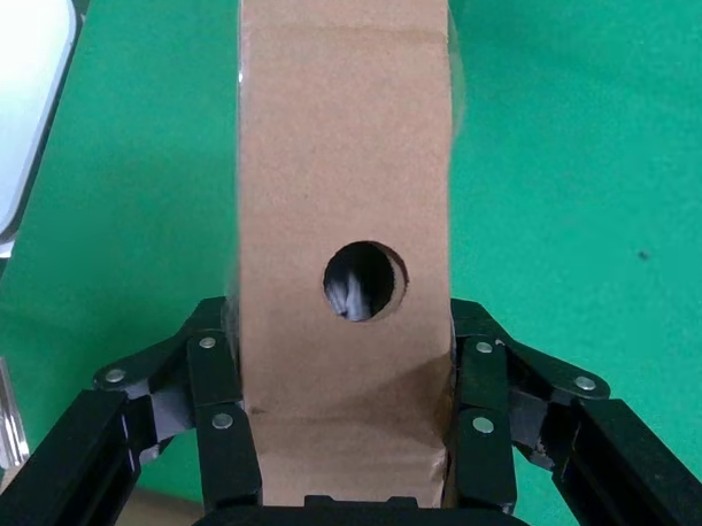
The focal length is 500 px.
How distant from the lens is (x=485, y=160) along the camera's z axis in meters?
0.37

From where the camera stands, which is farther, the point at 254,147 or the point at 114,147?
the point at 114,147

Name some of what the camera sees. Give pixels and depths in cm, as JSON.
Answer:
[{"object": "cardboard box", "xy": [344, 162], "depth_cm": 11.9}]

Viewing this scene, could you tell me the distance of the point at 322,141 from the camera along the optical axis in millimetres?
118

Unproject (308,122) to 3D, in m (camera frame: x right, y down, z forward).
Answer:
(-0.010, -0.033, 0.118)

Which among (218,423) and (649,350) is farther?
(649,350)

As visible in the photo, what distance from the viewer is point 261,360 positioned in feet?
0.38

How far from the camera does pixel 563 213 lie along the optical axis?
1.224 ft

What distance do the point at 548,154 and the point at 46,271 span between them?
0.36 meters

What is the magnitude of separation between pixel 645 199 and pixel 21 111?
2.516ft

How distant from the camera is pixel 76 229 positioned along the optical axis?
0.33 meters

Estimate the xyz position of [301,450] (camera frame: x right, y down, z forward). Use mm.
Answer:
(-12, 44, 117)

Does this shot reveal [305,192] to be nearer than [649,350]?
Yes

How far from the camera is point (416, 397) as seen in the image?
0.12 meters

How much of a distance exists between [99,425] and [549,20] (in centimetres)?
40.3

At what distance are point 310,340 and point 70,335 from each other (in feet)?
0.90

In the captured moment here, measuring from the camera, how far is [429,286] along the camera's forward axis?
12.2 centimetres

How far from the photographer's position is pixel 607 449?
98 mm
